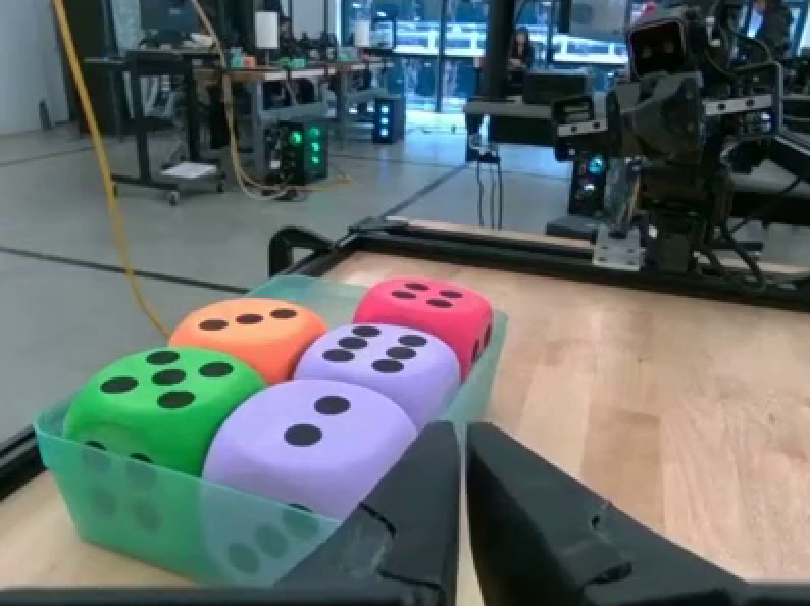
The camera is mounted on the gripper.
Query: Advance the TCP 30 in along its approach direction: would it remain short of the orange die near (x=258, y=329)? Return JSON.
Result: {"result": false}
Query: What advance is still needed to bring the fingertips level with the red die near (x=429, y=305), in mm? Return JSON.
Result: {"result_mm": 307}
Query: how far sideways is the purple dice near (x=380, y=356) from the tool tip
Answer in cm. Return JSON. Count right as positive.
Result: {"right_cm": -2.0}
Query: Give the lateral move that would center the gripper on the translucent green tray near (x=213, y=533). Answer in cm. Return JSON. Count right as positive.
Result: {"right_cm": -9.3}
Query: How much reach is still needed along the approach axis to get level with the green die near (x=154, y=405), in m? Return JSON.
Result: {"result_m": 0.175}
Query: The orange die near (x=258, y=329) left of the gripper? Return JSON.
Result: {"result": true}
